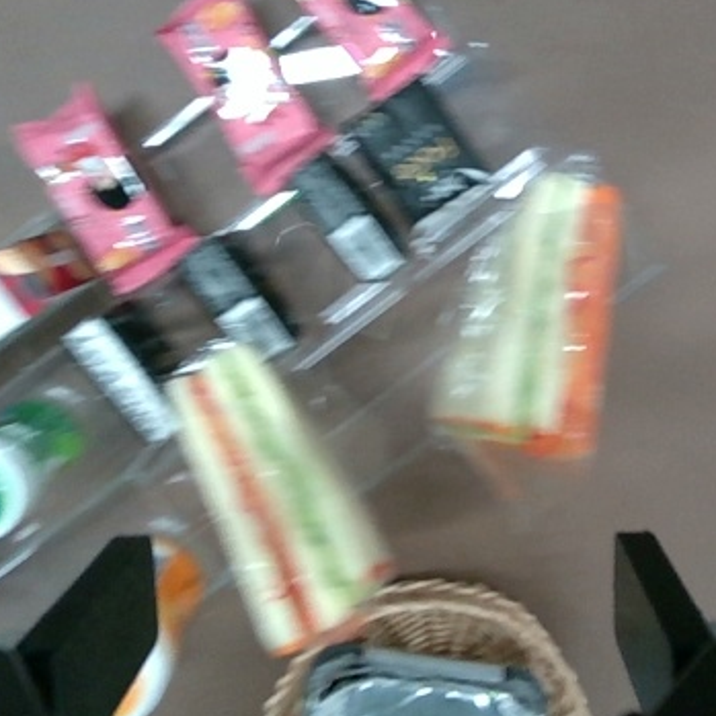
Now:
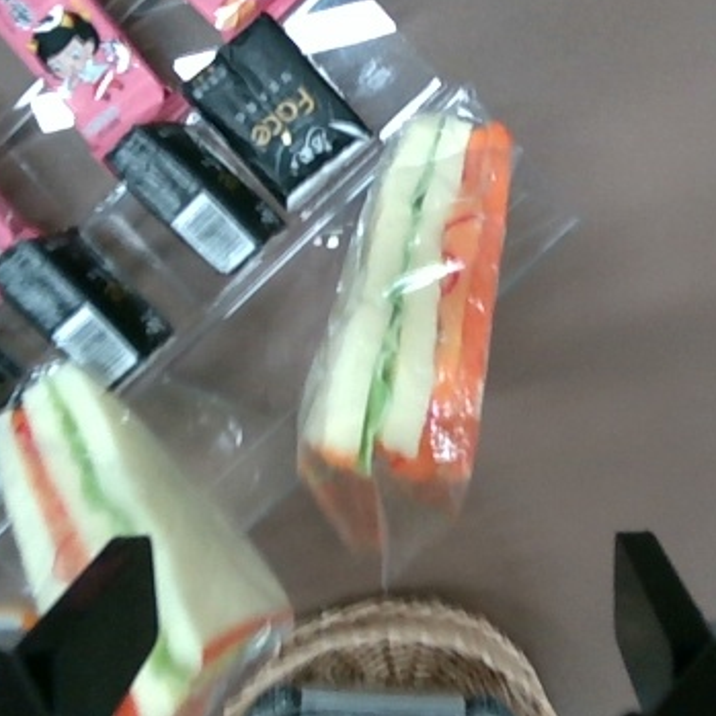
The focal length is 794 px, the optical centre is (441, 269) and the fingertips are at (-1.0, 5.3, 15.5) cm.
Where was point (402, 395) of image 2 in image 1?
[544, 388]
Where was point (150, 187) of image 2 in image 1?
[320, 205]
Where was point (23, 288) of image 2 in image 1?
[202, 276]
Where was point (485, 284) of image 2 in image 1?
[603, 310]
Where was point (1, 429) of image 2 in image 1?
[178, 389]
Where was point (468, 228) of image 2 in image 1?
[590, 266]
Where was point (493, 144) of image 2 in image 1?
[606, 201]
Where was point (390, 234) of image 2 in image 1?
[527, 265]
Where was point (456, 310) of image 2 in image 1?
[583, 328]
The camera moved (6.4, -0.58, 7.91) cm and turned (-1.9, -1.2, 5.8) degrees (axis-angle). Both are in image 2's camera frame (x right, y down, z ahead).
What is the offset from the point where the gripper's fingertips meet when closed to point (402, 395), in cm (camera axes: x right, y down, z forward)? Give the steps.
In image 1: (544, 388)
Lens distortion: small
With the camera's turn undone = (544, 388) rotated by (1.9, 1.2, -5.8) degrees = (571, 350)
Disparity in x = 571 − 402 = 169 px
Pixels from centre = 571 − 441 = 130 px
Depth = (focal length × move right − pixels from centre × move ahead) ÷ disparity = (794 × 6.4 − 130 × 7.91) ÷ 169 = (5081.6 − 1028.3) ÷ 169 = 4053.3 ÷ 169 = 24.0 cm
Right of the camera = (x − centre x) × depth ÷ focal length = (402 − 441) × 24.0 ÷ 794 = -1.2 cm
Down from the camera = (y − centre y) × depth ÷ focal length = (395 − 269) × 24.0 ÷ 794 = 3.8 cm
From the fingertips = (right, down, depth) − fingertips = (-1.2, 3.8, 24.0) − (-1.0, 5.3, 15.5) = (-0.2, -1.5, 8.5) cm
Would closing now pinch that exact spot? no
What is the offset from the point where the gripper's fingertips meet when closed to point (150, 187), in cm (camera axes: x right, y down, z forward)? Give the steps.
In image 1: (320, 205)
Lens distortion: small
With the camera's turn undone = (320, 205) rotated by (1.9, 1.2, -5.8) degrees = (329, 190)
Disparity in x = 329 − 150 = 179 px
Pixels from centre = 329 − 441 = -112 px
Depth = (focal length × move right − pixels from centre × move ahead) ÷ disparity = (794 × 6.4 − (-112) × 7.91) ÷ 179 = (5081.6 − (-885.92)) ÷ 179 = 5967.52 ÷ 179 = 33.3 cm
Right of the camera = (x − centre x) × depth ÷ focal length = (150 − 441) × 33.3 ÷ 794 = -12.2 cm
Down from the camera = (y − centre y) × depth ÷ focal length = (187 − 269) × 33.3 ÷ 794 = -3.4 cm
From the fingertips = (right, down, depth) − fingertips = (-12.2, -3.4, 33.3) − (-1.0, 5.3, 15.5) = (-11.2, -8.7, 17.8) cm
Would closing now pinch that exact spot? no
